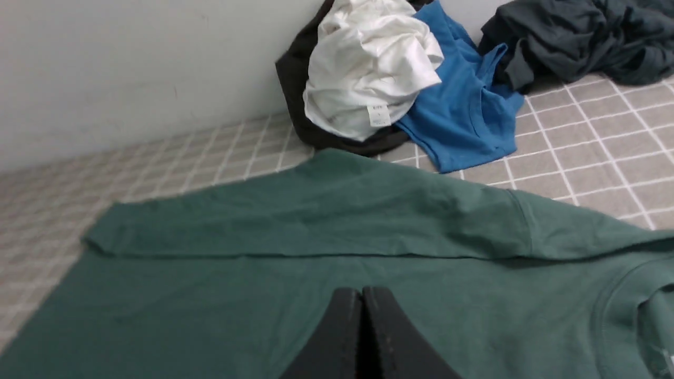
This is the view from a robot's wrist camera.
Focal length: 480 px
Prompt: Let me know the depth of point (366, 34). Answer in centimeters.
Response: It's 56.7 centimeters away.

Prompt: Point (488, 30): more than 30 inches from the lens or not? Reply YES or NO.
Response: NO

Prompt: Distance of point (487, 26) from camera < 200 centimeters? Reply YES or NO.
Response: YES

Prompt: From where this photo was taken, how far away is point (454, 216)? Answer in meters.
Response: Depth: 0.460 meters.

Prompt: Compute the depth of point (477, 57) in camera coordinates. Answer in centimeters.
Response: I'd say 64.8 centimeters.

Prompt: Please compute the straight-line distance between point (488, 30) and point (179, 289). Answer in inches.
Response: About 19.8 inches, straight-line.

